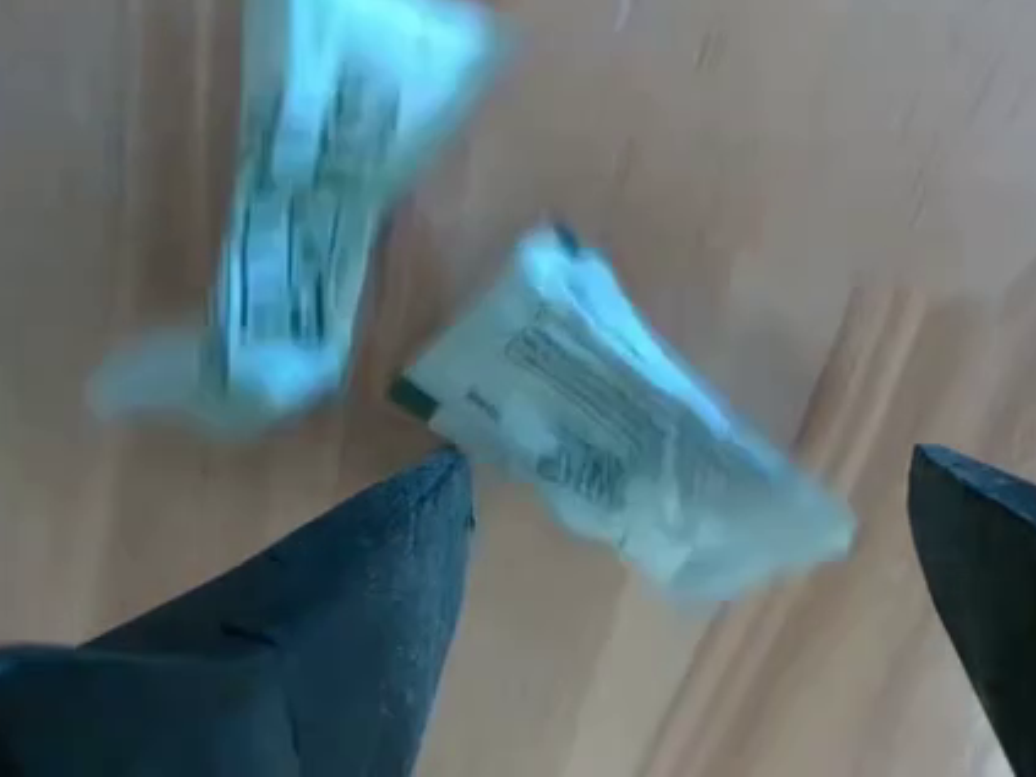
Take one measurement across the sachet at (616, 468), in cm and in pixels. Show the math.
Actual size ≈ 2.8 cm
Opposite edges: (567, 525), (699, 376)
Apparent size = sqrt((699 - 567)^2 + (525 - 376)^2) = 199 px
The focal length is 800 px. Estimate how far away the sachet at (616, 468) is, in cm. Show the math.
Depth = focal length * actual size / apparent size = 800 * 2.8 / 199 = 11.3 cm
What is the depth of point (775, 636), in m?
0.12
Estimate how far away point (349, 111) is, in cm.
8.6
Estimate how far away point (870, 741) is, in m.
0.13
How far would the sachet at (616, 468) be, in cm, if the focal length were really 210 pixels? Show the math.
Depth = focal length * actual size / apparent size = 210 * 2.8 / 199 = 3.0 cm
